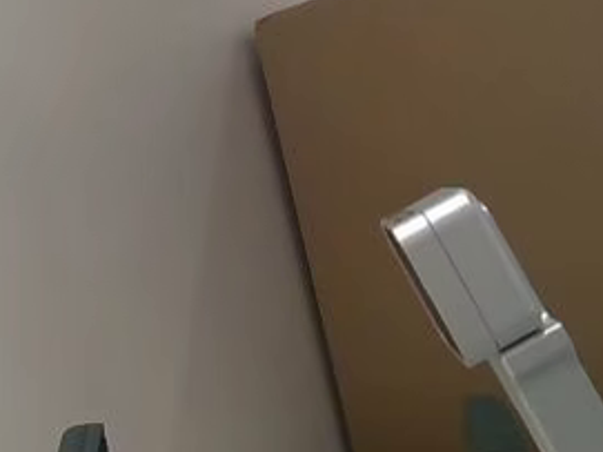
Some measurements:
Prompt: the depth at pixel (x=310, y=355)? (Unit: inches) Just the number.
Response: 38.7

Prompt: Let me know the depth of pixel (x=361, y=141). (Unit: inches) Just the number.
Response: 37.1

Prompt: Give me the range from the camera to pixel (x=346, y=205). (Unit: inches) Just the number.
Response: 37.8

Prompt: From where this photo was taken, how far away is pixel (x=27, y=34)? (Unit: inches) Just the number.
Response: 25.3

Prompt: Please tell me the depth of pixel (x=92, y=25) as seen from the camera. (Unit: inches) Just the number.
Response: 28.1

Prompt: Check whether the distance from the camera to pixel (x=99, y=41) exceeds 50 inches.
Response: no

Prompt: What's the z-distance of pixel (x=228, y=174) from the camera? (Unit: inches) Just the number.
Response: 34.8

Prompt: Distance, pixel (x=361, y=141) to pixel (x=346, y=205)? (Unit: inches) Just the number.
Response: 2.9

